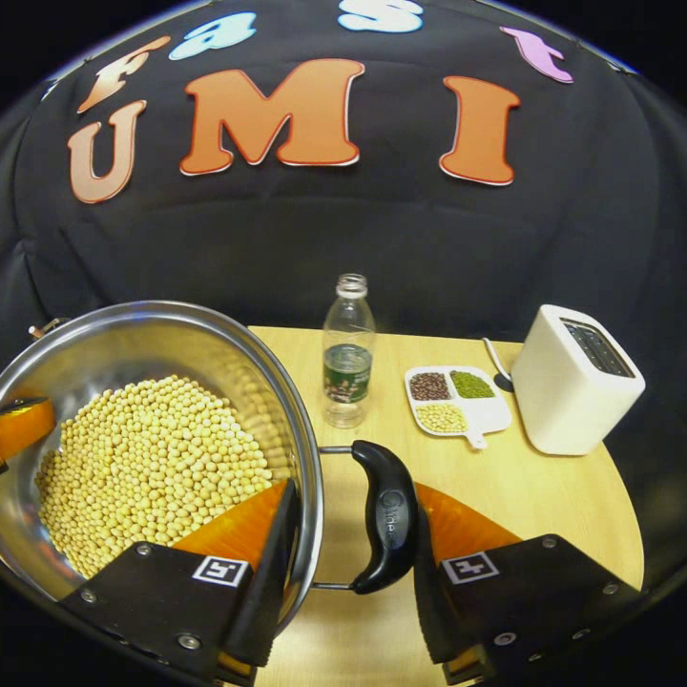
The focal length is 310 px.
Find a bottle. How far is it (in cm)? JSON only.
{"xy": [349, 330], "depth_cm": 33.0}
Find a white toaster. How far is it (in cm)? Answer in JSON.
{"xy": [578, 380], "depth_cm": 28.4}
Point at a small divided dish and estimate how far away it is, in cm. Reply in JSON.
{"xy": [485, 411], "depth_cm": 44.2}
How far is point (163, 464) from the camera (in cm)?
17.7
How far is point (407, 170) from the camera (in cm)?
45.7
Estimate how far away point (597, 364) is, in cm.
30.9
